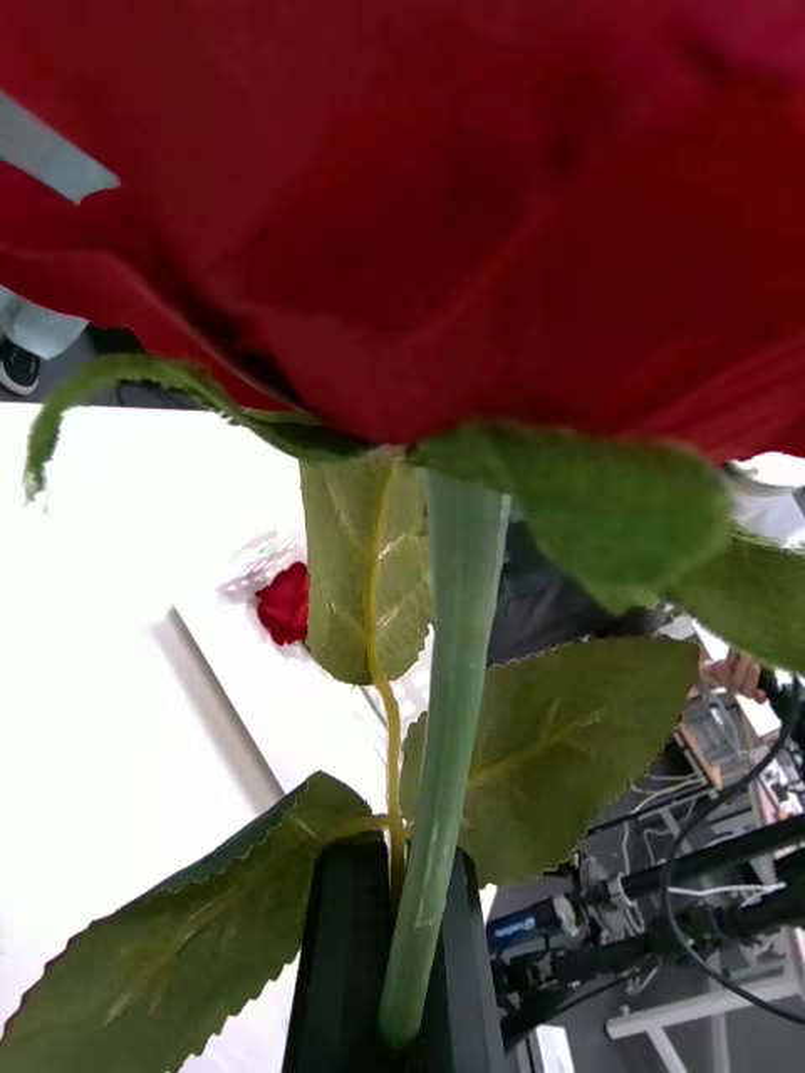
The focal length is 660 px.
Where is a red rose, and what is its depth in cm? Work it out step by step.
Pixel: (284, 609)
Edge pixels: (281, 572), (281, 644)
Span in the image = 644 - 572 = 72 px
Real span ≈ 7.8 cm
Distance from the camera = focal length × real span / span in the image = 660 × 7.8 / 72 = 71.5 cm
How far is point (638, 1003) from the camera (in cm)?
258.6
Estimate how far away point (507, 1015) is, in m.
0.847
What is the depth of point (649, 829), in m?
3.333
